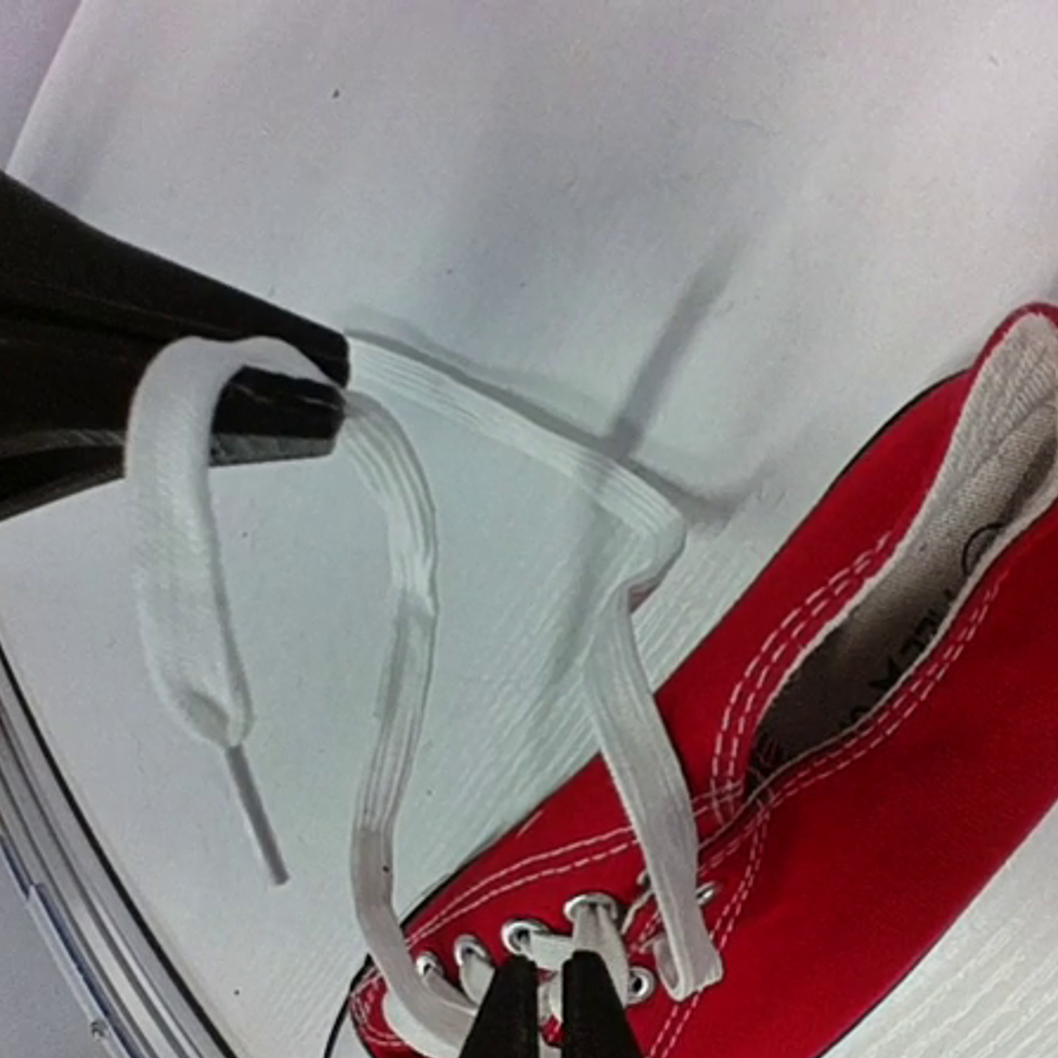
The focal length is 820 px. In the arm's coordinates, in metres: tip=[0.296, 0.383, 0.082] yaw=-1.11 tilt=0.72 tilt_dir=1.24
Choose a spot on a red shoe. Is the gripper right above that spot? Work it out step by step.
Red shoe: pixel (962, 626)
Where the gripper would land: (655, 912)
Error right in the image ≈ 0.043 m
Error up in the image ≈ 0.044 m
Image right, in the arm's axes = (cos(yaw), sin(yaw)) = (cos(-1.11), sin(-1.11)) = (0.445, -0.896)
Image up, in the arm's axes = (-sin(yaw), cos(yaw)) = (0.896, 0.445)
Move = error right * image right + error up * image up = 0.043 * (0.445, -0.896) + 0.044 * (0.896, 0.445) = (0.059, -0.019) m
New position = tip + move = (0.296, 0.383) + (0.059, -0.019) = (0.355, 0.364) m
Length of the move = sqrt(0.059^2 + (-0.019)^2) = 0.062 m
Lined up (within 0.02 m)? 0.062 >= 0.02, so no
